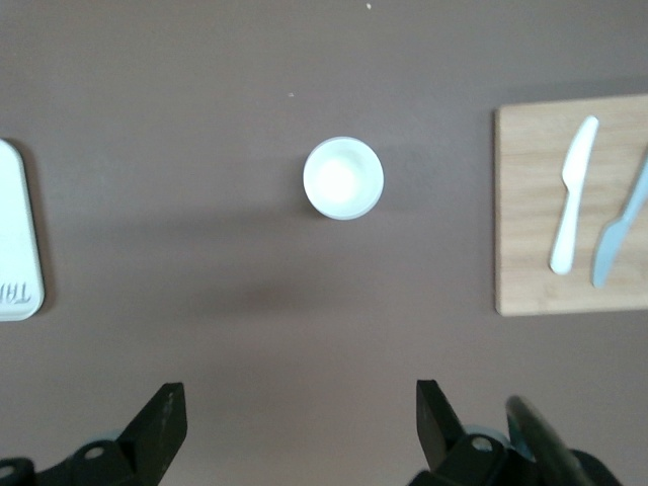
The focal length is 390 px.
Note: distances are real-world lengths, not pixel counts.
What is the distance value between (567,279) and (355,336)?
255mm

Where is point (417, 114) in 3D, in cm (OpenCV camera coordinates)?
(10.2, -14.6, 43.9)

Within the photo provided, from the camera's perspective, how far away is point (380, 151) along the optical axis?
1.464ft

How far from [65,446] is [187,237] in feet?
1.094

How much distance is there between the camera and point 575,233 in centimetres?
44.1

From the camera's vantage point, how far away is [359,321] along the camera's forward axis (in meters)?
0.477

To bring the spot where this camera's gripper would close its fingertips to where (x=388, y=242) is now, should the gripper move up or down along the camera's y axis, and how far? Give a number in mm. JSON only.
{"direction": "up", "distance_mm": 62}

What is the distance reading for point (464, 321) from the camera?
0.472 m

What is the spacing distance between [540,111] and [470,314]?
0.241 m

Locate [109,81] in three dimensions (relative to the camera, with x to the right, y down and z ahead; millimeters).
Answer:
(-248, -187, 444)

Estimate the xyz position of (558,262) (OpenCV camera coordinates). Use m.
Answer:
(0.265, 0.021, 0.445)

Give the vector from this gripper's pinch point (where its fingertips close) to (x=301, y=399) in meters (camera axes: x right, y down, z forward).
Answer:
(-0.021, 0.136, 0.330)

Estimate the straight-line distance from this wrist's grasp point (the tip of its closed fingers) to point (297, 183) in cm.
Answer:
32.0

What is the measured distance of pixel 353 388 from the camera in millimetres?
490

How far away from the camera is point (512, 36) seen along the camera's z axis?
1.388 feet

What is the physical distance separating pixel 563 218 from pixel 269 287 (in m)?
0.347

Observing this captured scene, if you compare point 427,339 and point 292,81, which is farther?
point 427,339

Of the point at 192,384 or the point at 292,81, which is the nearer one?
the point at 292,81

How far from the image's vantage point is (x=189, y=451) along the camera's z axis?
20.09 inches

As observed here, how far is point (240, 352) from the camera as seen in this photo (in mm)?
488

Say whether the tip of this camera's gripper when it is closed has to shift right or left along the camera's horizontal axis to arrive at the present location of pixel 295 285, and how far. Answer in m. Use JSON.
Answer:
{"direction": "left", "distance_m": 0.027}

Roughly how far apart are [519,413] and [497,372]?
38.9 centimetres

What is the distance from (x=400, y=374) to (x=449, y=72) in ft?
1.174

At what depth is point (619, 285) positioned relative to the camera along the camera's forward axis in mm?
449

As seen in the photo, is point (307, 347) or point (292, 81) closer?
point (292, 81)
